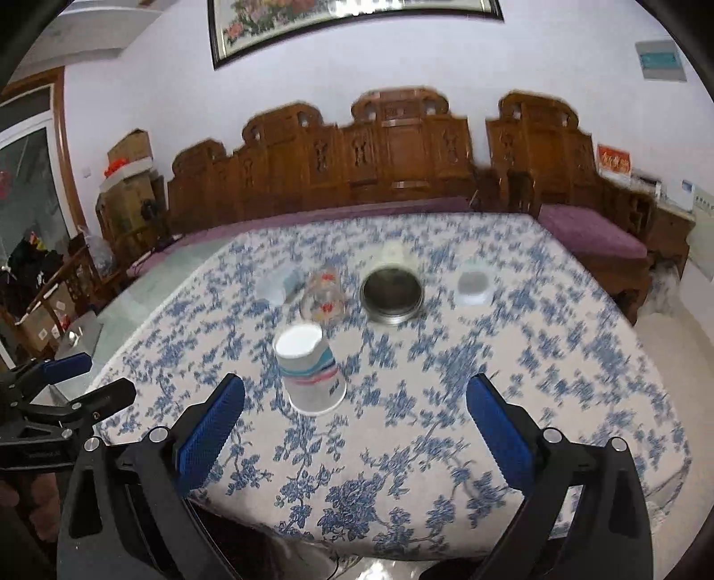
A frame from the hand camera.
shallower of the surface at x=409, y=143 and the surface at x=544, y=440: the surface at x=544, y=440
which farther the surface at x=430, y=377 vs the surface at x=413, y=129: the surface at x=413, y=129
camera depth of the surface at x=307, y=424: 27.5cm
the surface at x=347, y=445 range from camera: 24.8cm
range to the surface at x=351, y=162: 136.0cm
